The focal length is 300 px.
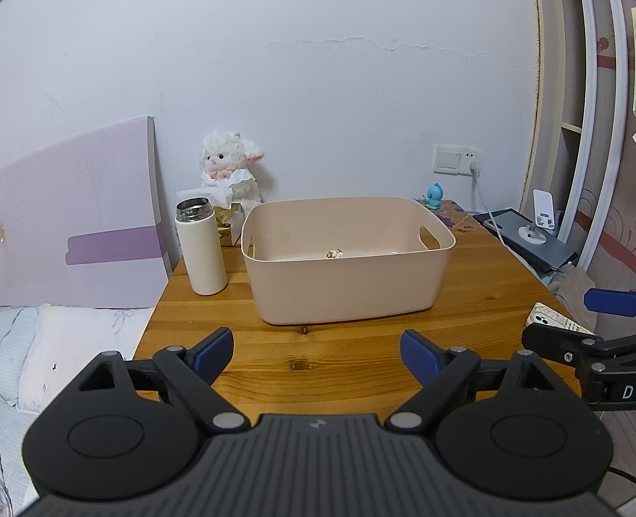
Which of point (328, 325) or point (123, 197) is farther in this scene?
point (123, 197)

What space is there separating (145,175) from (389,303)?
26.20 inches

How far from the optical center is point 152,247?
733 mm

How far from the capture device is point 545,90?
2.177 feet

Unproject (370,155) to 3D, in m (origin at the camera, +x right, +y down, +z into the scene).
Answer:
(0.144, -0.283, 0.787)

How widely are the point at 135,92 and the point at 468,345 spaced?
93.5 cm

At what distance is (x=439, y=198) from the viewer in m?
0.78

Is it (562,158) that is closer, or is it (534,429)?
(534,429)

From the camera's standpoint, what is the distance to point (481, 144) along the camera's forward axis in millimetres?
789

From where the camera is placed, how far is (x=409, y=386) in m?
0.33

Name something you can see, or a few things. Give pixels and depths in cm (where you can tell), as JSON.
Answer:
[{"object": "peach plastic bin", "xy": [346, 275], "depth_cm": 36.6}, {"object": "table", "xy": [471, 288], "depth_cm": 49.0}, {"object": "small crumpled scrap", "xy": [335, 253]}]

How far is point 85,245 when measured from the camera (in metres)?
0.70

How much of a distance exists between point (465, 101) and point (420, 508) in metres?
0.94

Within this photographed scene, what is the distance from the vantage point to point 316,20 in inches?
23.00

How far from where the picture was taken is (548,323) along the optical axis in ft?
1.24

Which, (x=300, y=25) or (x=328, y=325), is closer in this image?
(x=328, y=325)

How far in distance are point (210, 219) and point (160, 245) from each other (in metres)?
0.41

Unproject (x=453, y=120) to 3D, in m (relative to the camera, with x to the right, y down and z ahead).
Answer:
(0.392, -0.401, 0.746)
